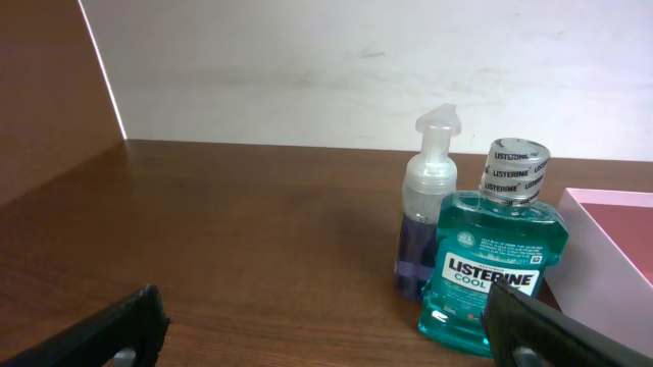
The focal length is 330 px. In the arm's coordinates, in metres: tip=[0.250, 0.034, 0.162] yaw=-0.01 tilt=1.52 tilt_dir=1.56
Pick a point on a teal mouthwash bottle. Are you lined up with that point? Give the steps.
Teal mouthwash bottle: at (495, 266)
Going straight down, the gripper lands: below the image
Offset right in the image ≈ 0.110 m
Offset up in the image ≈ 0.099 m
Image right, in the arm's axes = (cos(yaw), sin(yaw)) = (cos(-0.01), sin(-0.01)) = (1.000, -0.010)
Image up, in the arm's axes = (-sin(yaw), cos(yaw)) = (0.010, 1.000)
Move = offset right × image right + offset up × image up = 0.110 × (1.000, -0.010) + 0.099 × (0.010, 1.000) = (0.111, 0.098) m
New position = tip + move = (0.250, 0.034) + (0.111, 0.098) = (0.361, 0.132) m
Distance to move = √(0.111² + 0.098²) = 0.148 m
Lined up (within 0.02 m)? 0.148 ≥ 0.02, so no
